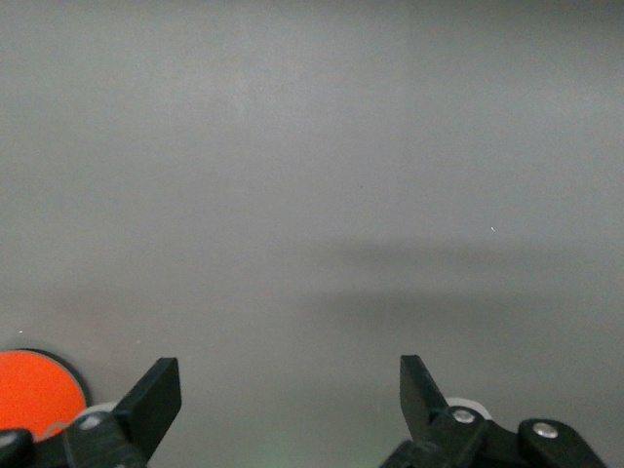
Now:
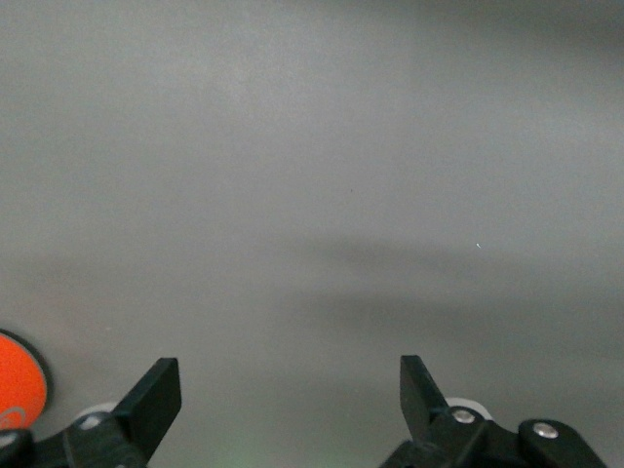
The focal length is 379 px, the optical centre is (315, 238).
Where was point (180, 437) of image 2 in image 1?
[215, 442]
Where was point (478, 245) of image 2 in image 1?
[492, 229]
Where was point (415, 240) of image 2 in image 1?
[429, 229]
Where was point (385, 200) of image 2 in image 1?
[395, 192]
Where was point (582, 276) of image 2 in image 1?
[603, 251]
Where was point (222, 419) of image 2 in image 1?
[254, 422]
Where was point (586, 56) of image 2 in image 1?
[584, 29]
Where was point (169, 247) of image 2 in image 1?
[189, 257]
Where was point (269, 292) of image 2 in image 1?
[289, 294]
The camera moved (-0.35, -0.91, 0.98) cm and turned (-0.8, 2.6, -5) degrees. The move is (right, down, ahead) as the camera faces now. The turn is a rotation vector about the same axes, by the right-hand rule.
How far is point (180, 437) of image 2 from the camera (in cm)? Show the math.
Same point in image 1: (215, 442)
Lens distortion: small
Corrected for the turn = (215, 442) rotated by (0.8, -2.6, 5) degrees = (180, 428)
Shift in y = 428 - 437 = -9 px, too small to triangulate
Depth by eye ≈ 60.4 cm
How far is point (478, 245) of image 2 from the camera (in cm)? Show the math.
Same point in image 1: (492, 229)
Lens distortion: small
Corrected for the turn = (492, 229) rotated by (0.8, -2.6, 5) degrees = (472, 238)
Shift in y = 238 - 245 = -7 px, too small to triangulate
Depth by eye ≈ 52.3 cm
